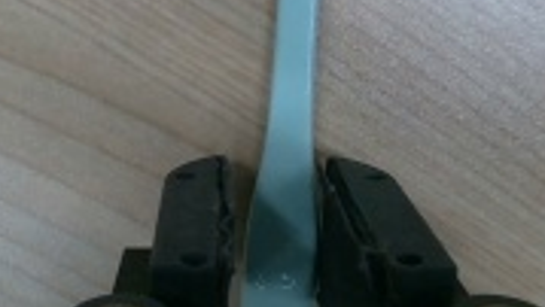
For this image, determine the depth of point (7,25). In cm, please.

About 10 cm from the camera.

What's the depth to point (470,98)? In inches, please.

4 in.

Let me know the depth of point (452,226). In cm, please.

Approximately 11 cm.

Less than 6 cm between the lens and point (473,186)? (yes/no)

No.

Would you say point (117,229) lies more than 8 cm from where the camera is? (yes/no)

Yes.

